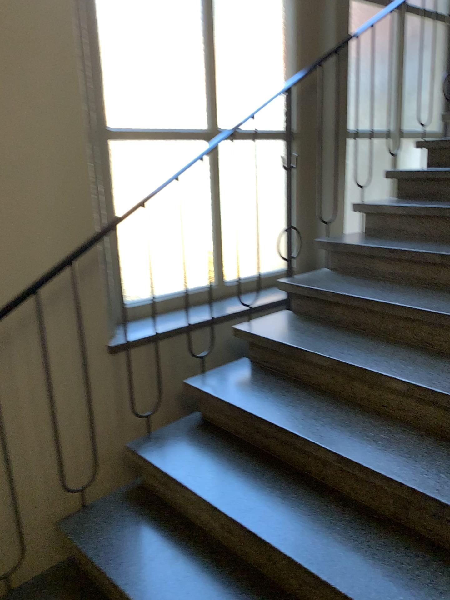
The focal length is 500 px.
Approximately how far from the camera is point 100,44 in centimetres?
218

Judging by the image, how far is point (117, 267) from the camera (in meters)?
2.21

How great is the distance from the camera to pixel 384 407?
6.01 feet

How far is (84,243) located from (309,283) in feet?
3.46

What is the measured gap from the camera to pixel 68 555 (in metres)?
1.88

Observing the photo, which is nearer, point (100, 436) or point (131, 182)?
point (100, 436)

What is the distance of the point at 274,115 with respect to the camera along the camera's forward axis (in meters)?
2.87

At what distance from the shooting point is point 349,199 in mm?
2895

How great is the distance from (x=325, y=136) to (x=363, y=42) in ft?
1.85

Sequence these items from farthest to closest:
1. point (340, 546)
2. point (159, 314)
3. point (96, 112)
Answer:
1. point (159, 314)
2. point (96, 112)
3. point (340, 546)

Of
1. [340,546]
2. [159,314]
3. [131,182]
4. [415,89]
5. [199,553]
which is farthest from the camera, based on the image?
[415,89]

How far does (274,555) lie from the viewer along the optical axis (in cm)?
145

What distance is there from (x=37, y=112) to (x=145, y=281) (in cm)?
99

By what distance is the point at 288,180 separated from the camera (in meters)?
3.01

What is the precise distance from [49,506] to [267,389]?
106 cm

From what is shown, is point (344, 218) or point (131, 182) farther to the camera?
point (344, 218)

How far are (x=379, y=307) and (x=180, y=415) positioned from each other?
111cm

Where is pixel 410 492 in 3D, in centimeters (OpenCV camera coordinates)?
(54, 57, 144)

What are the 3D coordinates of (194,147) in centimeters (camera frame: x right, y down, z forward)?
(-15, -75, 257)

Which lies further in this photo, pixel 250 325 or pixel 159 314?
pixel 159 314

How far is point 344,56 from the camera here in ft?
9.39

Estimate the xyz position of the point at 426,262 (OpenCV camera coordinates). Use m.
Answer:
(0.93, -0.14, 2.29)

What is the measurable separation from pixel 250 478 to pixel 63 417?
0.86 m
